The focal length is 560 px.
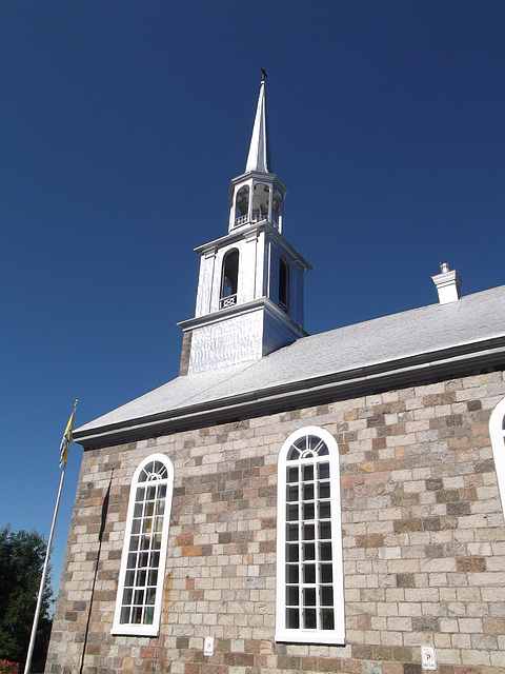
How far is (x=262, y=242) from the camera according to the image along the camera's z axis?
709 inches

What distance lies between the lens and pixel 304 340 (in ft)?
53.9

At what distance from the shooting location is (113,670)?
34.8 feet

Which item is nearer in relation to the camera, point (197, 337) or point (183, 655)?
point (183, 655)

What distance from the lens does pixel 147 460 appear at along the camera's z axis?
12.4 metres

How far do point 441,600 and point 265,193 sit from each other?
50.7ft

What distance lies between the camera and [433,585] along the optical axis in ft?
26.4

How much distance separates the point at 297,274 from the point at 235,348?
4330 mm

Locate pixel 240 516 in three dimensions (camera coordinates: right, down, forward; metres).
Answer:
(-0.23, 3.35, 10.38)

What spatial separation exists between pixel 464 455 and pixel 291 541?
3.29 m

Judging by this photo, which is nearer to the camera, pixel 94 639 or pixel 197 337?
pixel 94 639

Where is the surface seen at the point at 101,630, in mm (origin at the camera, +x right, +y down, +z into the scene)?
(-3024, 5870, 11133)

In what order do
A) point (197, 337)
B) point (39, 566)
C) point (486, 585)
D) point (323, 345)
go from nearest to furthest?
1. point (486, 585)
2. point (323, 345)
3. point (197, 337)
4. point (39, 566)

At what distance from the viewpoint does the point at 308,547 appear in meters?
9.57

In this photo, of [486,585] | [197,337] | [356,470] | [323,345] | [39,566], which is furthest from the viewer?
[39,566]

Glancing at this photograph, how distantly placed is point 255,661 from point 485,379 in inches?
234

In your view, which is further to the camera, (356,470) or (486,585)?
(356,470)

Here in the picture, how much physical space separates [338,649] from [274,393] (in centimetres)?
449

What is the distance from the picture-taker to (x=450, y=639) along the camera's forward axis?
764cm

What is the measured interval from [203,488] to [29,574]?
104 feet

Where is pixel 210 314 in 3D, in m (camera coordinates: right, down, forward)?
(-1.31, -0.71, 17.48)

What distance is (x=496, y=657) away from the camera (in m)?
7.31

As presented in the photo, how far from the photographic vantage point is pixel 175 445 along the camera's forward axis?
12.1m
